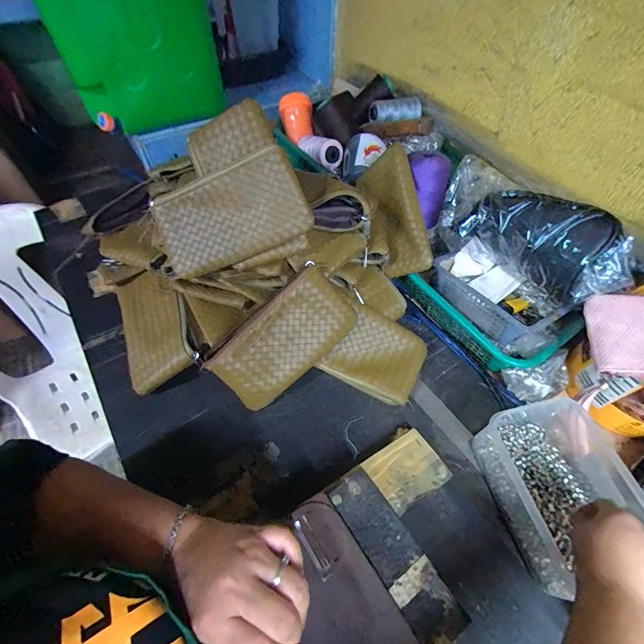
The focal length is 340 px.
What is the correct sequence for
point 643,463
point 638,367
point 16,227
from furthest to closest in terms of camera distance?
point 16,227 → point 643,463 → point 638,367

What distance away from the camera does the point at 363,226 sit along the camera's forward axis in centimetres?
47.5

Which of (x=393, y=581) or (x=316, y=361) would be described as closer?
(x=393, y=581)

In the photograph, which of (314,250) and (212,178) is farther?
(314,250)

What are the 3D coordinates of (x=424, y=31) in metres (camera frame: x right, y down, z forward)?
(0.216, -0.614, 0.710)

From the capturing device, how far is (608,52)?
0.487 meters

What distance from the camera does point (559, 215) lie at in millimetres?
434

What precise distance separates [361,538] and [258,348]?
24.8cm

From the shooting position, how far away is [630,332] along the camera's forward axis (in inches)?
15.76

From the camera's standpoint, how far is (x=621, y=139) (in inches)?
20.31

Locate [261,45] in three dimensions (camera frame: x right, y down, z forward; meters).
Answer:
(-0.179, -0.824, 1.001)

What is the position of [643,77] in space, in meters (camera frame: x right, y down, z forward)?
(0.447, -0.340, 0.467)

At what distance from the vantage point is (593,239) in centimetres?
40.4

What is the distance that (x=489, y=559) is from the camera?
378 millimetres

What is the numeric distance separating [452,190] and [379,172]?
122mm

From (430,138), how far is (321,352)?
54.1 cm

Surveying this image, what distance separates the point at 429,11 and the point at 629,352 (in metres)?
0.741

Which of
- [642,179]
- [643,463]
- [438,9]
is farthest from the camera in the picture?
[438,9]

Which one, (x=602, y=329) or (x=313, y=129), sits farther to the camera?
(x=313, y=129)

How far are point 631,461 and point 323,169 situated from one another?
2.277 feet

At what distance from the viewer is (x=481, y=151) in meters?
0.718

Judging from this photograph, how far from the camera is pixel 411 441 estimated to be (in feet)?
1.453

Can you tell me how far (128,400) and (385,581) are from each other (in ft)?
1.322
